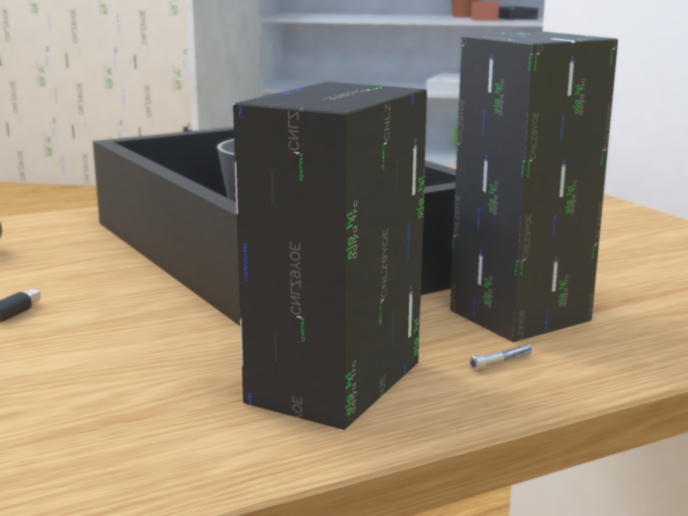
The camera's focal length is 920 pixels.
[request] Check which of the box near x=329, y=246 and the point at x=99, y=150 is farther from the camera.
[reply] The point at x=99, y=150.
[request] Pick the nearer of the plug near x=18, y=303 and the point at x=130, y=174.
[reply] The plug near x=18, y=303.
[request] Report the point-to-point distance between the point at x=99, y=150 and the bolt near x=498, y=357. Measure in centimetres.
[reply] 41.8 centimeters.
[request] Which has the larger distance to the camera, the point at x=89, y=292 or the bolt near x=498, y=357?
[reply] The point at x=89, y=292.
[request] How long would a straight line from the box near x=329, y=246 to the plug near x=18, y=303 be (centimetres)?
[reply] 27.1 centimeters.
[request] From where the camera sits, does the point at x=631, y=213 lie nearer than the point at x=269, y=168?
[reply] No.
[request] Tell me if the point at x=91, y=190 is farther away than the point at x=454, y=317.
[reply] Yes.
